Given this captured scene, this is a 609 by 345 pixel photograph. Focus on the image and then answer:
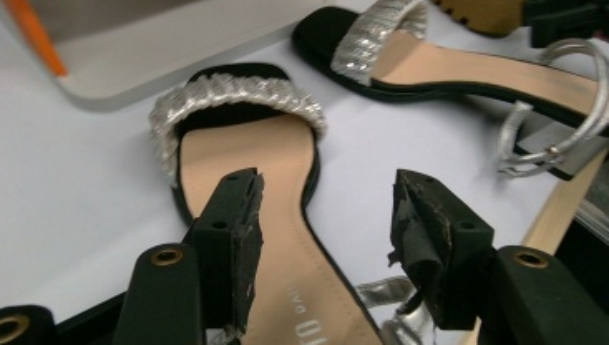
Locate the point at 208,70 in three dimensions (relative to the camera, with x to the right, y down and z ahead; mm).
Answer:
(-66, -70, 248)

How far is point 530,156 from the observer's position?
0.756 ft

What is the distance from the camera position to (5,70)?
22.3 centimetres

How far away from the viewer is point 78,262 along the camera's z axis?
165 mm

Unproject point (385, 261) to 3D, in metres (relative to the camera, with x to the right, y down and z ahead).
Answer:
(0.045, 0.049, 0.199)

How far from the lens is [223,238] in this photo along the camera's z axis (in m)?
0.073

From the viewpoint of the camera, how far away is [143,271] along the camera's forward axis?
0.065m

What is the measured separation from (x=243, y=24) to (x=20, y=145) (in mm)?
178

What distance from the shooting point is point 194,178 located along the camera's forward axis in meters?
0.189

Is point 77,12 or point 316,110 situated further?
point 77,12

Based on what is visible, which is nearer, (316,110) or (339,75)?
(316,110)

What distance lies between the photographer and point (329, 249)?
0.644 feet

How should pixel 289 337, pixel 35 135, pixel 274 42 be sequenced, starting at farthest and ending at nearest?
1. pixel 274 42
2. pixel 35 135
3. pixel 289 337

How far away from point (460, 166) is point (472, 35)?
188mm

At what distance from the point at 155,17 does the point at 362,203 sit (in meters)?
0.210

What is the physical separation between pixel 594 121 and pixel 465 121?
0.271 feet

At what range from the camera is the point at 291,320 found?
13.7cm

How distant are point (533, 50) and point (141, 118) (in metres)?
0.382

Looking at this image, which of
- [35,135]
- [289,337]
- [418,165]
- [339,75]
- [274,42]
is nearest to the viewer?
[289,337]

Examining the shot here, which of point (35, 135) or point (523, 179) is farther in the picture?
point (523, 179)

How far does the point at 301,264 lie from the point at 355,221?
0.064 m

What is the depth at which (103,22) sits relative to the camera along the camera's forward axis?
25.8cm

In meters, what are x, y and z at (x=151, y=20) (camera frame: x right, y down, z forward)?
(-0.115, -0.114, 0.270)
